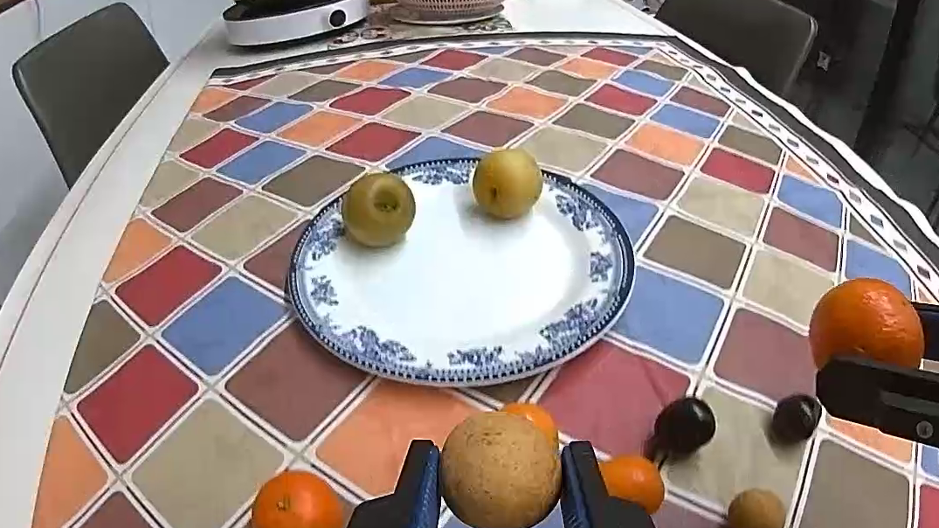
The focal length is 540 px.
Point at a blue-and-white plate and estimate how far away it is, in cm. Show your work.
Pixel: (479, 300)
Endpoints: (290, 266), (633, 276)
Apparent span = √((633 − 290)² + (276 − 266)²) = 343 px
Actual span ≈ 21.7 cm
Distance = focal length × actual span ÷ apparent span = 540 × 21.7 ÷ 343 = 34.2 cm
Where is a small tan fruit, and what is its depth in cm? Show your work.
Pixel: (498, 458)
Endpoints: (440, 472), (560, 472)
Apparent span = 560 − 440 = 120 px
Actual span ≈ 2.6 cm
Distance = focal length × actual span ÷ apparent span = 540 × 2.6 ÷ 120 = 11.7 cm
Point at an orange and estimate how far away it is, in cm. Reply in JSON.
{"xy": [862, 316], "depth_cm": 13.2}
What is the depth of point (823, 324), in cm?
14.2
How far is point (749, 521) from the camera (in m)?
0.208
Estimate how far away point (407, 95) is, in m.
0.548
